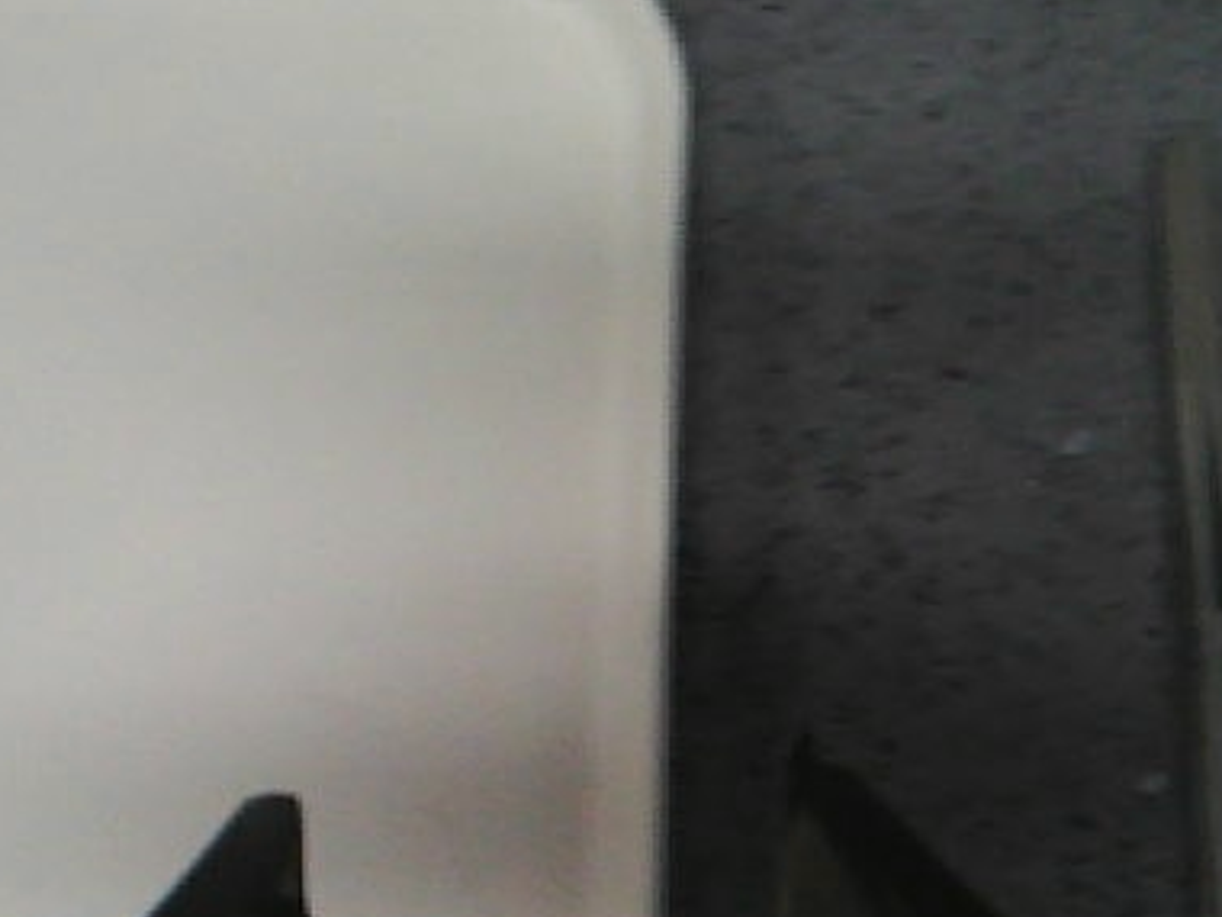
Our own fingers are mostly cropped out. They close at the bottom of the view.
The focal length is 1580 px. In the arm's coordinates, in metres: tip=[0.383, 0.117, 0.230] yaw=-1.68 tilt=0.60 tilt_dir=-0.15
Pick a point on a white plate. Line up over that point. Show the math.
White plate: at (226, 445)
Spot straight below the gripper: (533, 876)
Offset right in the image ~ -0.045 m
Offset up in the image ~ 0.062 m
Image right, in the arm's axes = (cos(yaw), sin(yaw)) = (cos(-1.68), sin(-1.68)) = (-0.109, -0.994)
Image up, in the arm's axes = (-sin(yaw), cos(yaw)) = (0.994, -0.109)
Move = offset right * image right + offset up * image up = -0.045 * (-0.109, -0.994) + 0.062 * (0.994, -0.109) = (0.067, 0.038) m
New position = tip + move = (0.383, 0.117) + (0.067, 0.038) = (0.450, 0.155) m
Distance to move = sqrt(0.067**2 + 0.038**2) = 0.077 m
Lined up before the move (within 0.02 m)? 0.077 >= 0.02, so no
